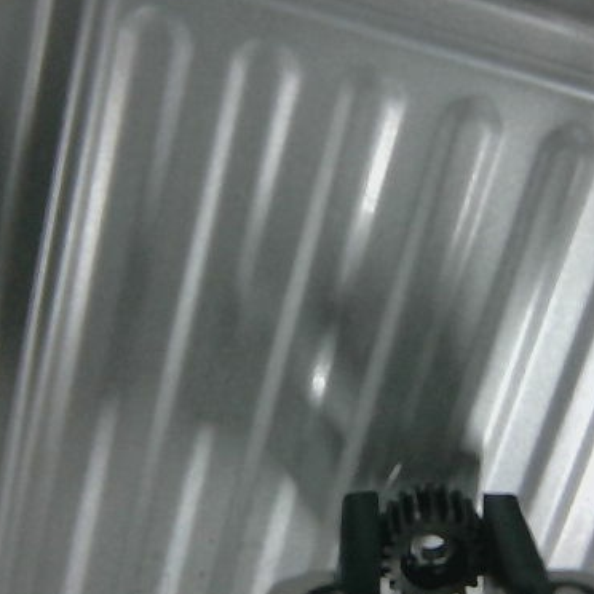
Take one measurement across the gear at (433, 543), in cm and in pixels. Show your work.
Real span ≈ 1.8 cm
Edge pixels: (384, 546), (481, 542)
Span in the image = √((481 − 384)² + (546 − 542)²) = 97 px
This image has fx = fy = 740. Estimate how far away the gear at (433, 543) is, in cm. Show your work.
Depth = focal length × real span / span in the image = 740 × 1.8 / 97 = 13.7 cm
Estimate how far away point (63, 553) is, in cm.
16.0
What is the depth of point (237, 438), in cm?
15.6
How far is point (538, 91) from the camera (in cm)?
14.2
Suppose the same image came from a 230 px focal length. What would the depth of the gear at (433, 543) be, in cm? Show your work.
Depth = focal length × real span / span in the image = 230 × 1.8 / 97 = 4.3 cm
